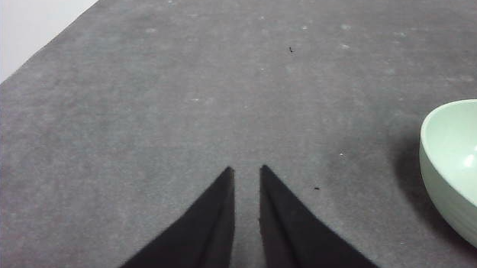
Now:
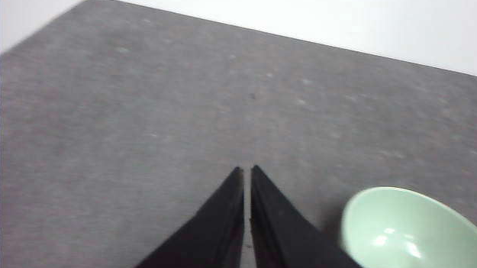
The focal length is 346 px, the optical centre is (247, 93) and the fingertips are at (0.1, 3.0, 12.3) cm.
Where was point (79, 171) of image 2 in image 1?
[127, 142]
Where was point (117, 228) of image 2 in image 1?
[173, 188]
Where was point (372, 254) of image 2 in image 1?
[460, 177]
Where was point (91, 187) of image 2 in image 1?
[142, 154]
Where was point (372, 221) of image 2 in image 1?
[452, 141]
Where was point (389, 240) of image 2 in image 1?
out of view
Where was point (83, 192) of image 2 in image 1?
[135, 159]
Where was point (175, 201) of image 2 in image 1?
[228, 156]
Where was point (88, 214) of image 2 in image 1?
[143, 178]
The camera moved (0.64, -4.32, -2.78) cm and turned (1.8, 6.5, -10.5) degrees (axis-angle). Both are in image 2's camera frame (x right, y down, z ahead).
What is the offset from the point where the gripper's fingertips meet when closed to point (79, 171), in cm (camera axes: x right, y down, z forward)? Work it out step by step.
Match in image 1: (127, 142)
Lens distortion: small
Without the rotation = (127, 142) rotated by (-1.8, -6.5, 10.5) degrees = (72, 128)
Shift in y = 128 - 171 = -43 px
Pixels from centre = 128 - 93 = 35 px
Depth = (focal length * move down - pixels from centre * move ahead) / shift = (346 * (-4.32) - 35 * (-2.78)) / (-43) = (-1494.72 - (-97.3)) / (-43) = -1397.42 / (-43) = 32.5 cm
Right of the camera = (x - centre x) * depth / focal length = (79 - 247) * 32.5 / 346 = -15.8 cm
Down from the camera = (y - centre y) * depth / focal length = (171 - 93) * 32.5 / 346 = 7.3 cm
Offset = (right, down, depth) - fingertips = (-15.8, 7.3, 32.5) - (0.1, 3.0, 12.3) = (-15.9, 4.3, 20.2) cm
Would the fingertips close on that exact spot? no
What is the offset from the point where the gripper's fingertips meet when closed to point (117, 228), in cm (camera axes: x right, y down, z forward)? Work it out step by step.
Match in image 1: (173, 188)
Lens distortion: small
Without the rotation = (173, 188) rotated by (-1.8, -6.5, 10.5) degrees = (112, 184)
Shift in y = 184 - 228 = -44 px
Pixels from centre = 184 - 93 = 91 px
Depth = (focal length * move down - pixels from centre * move ahead) / shift = (346 * (-4.32) - 91 * (-2.78)) / (-44) = (-1494.72 - (-252.98)) / (-44) = -1241.74 / (-44) = 28.2 cm
Right of the camera = (x - centre x) * depth / focal length = (117 - 247) * 28.2 / 346 = -10.6 cm
Down from the camera = (y - centre y) * depth / focal length = (228 - 93) * 28.2 / 346 = 11.0 cm
Offset = (right, down, depth) - fingertips = (-10.6, 11.0, 28.2) - (0.1, 3.0, 12.3) = (-10.7, 8.0, 15.9) cm
Would the fingertips close on that exact spot? no
